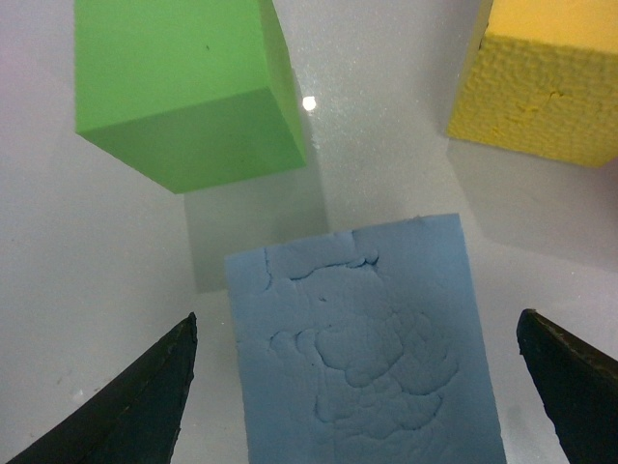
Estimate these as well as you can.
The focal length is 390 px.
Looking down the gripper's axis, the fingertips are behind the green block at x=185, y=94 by 0.04m.
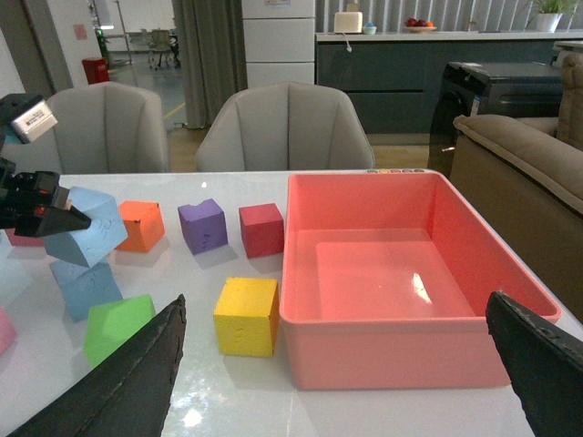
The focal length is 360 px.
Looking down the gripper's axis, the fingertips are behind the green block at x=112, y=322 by 0.19m.
